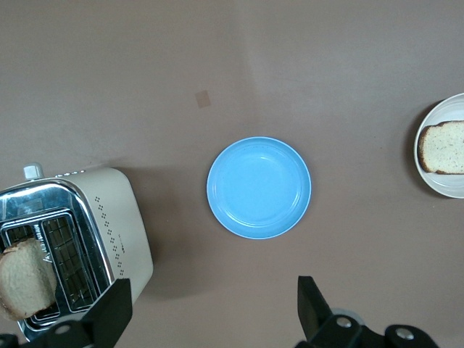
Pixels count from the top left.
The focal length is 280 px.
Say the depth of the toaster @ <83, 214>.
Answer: Roughly 38.2 centimetres
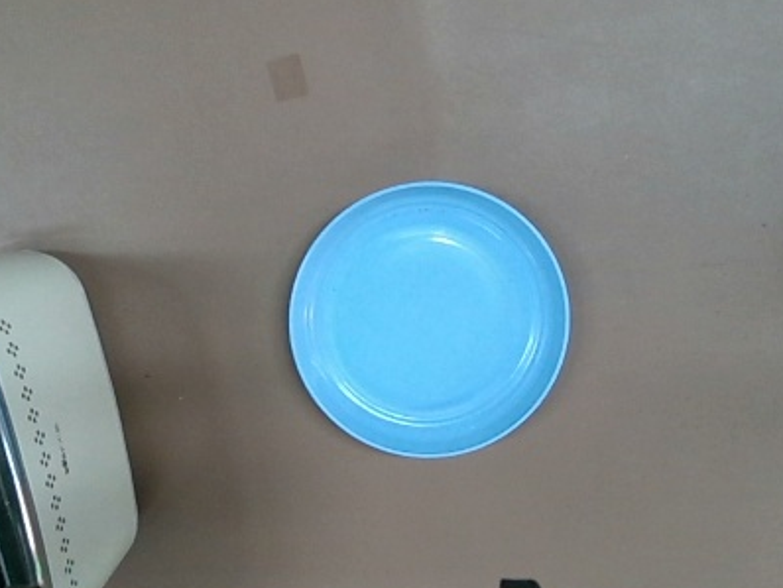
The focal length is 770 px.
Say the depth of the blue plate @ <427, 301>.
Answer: Roughly 55.3 centimetres
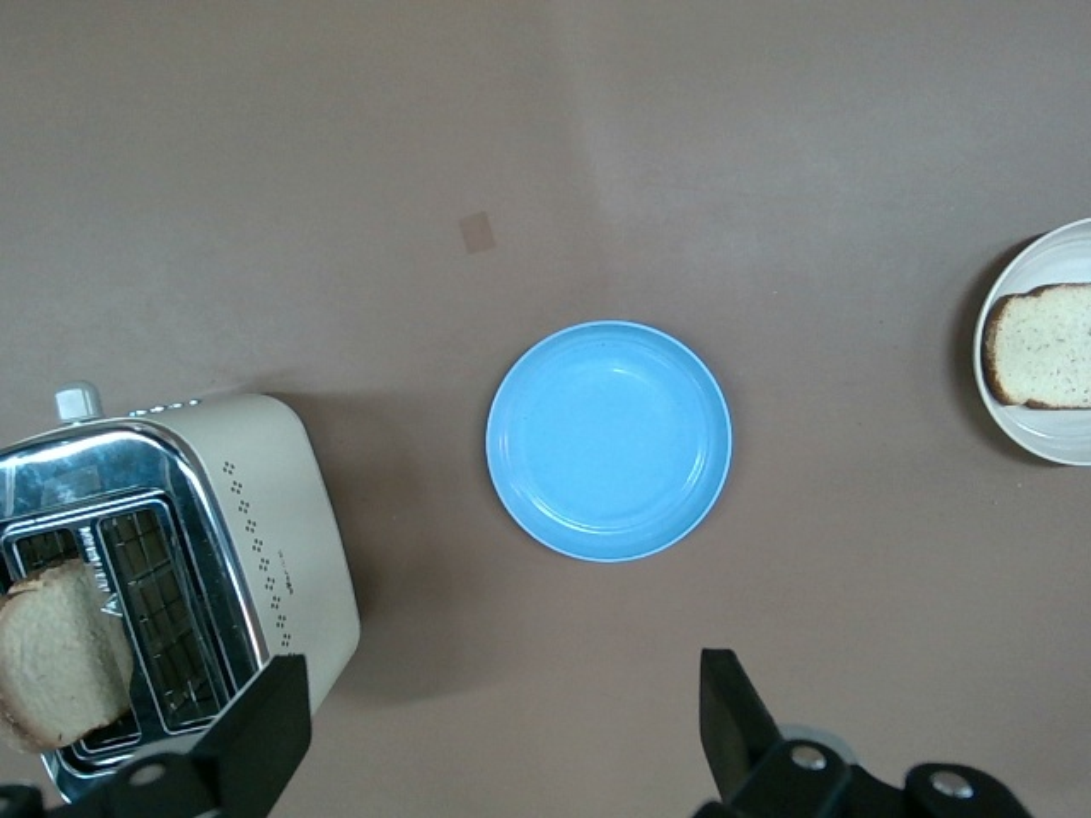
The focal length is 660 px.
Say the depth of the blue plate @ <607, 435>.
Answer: Roughly 54.8 centimetres
